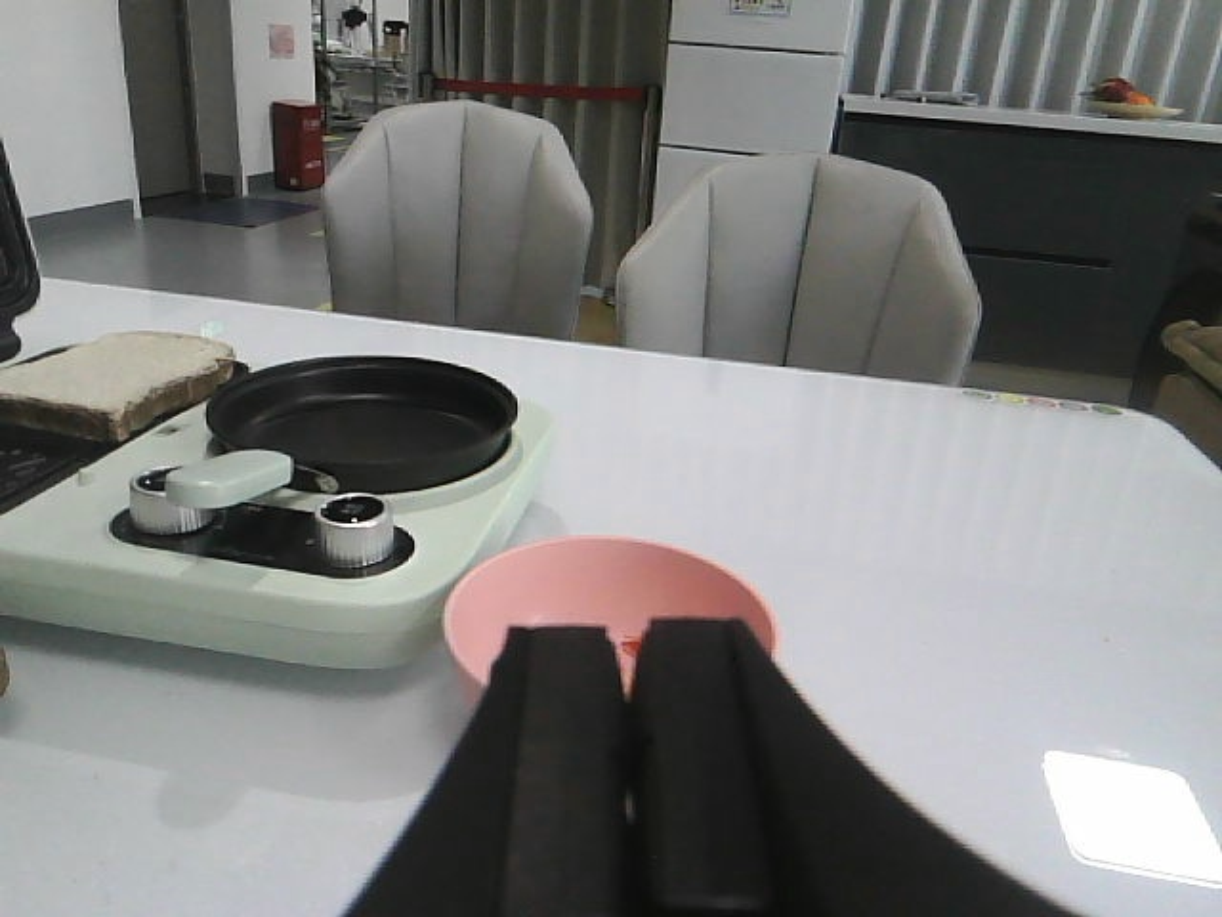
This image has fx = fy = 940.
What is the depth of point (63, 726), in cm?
37.7
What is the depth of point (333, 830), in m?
0.34
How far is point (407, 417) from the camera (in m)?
0.56
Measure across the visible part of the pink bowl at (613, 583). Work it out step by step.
Actual size ≈ 13.0 cm
Edge pixels: (443, 622), (761, 598)
Size in the image = sqrt((761 - 443)^2 + (622 - 598)^2) = 319 px
